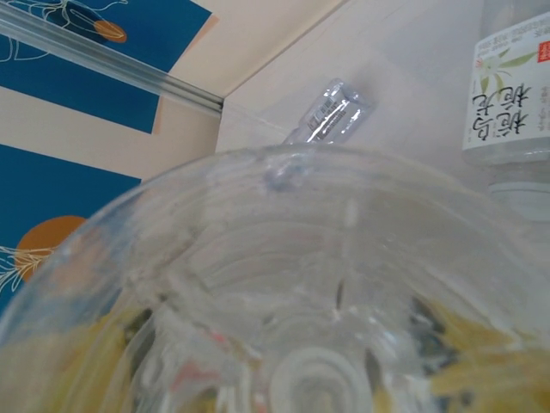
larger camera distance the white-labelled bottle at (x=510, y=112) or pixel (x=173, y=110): pixel (x=173, y=110)
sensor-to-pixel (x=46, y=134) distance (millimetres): 656
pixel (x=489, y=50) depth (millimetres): 231
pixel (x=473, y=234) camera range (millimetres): 174
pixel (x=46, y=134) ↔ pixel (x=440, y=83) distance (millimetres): 692
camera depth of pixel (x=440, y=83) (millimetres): 315
